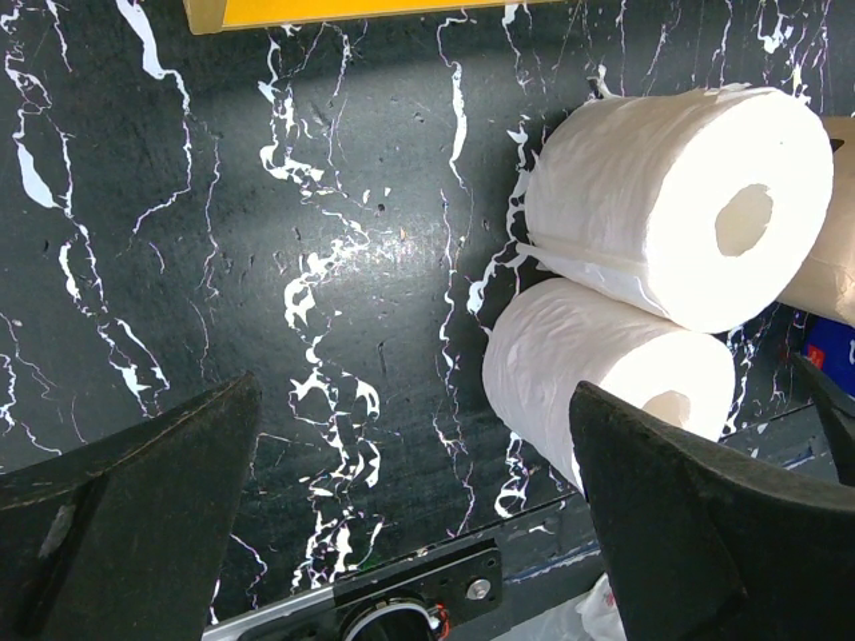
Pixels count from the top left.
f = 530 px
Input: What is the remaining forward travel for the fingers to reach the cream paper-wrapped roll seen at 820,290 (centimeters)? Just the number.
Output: 11.7
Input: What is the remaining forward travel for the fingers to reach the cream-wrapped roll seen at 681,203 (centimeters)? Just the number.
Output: 10.0
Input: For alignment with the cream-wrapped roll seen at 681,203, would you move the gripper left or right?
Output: right
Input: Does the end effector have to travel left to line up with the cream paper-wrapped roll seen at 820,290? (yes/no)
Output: no
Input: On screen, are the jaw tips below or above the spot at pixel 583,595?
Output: above
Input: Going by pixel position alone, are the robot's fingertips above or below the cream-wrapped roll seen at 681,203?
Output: below
